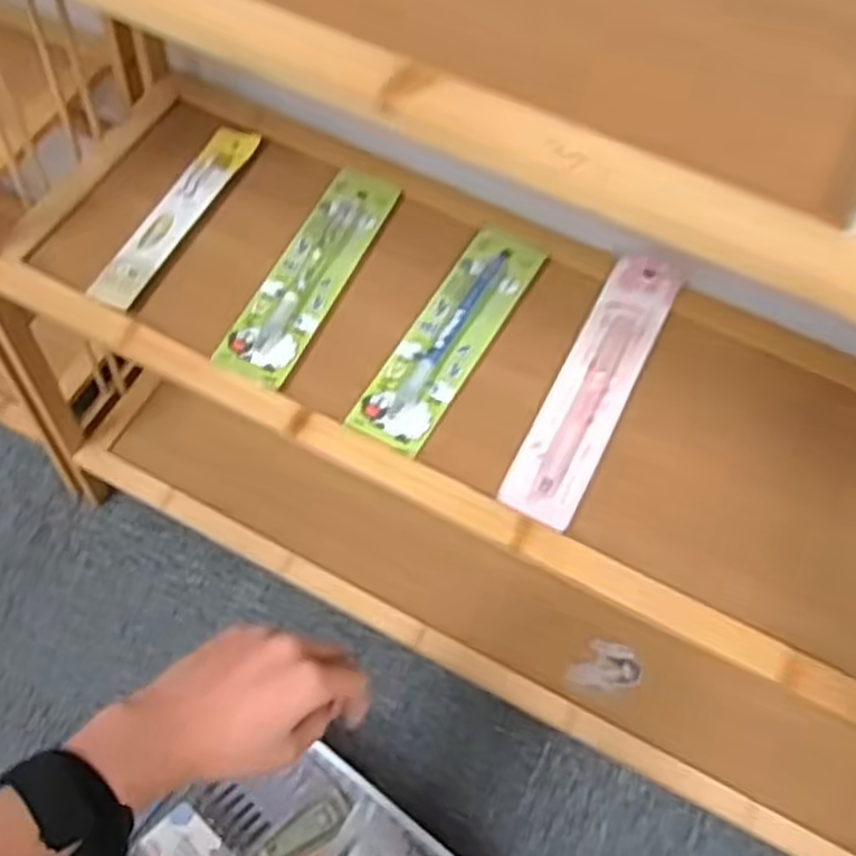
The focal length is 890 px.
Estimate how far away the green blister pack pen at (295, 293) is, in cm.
59.4
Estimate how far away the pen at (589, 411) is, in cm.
56.1
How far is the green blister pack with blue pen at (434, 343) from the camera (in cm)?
57.4
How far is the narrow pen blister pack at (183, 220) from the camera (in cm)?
61.3
